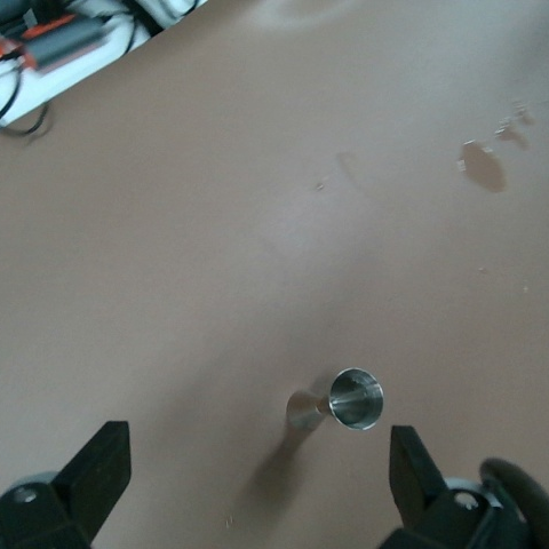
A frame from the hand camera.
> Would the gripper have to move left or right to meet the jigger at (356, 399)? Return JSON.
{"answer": "right"}
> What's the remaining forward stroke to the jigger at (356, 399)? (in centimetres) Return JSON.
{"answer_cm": 20.1}
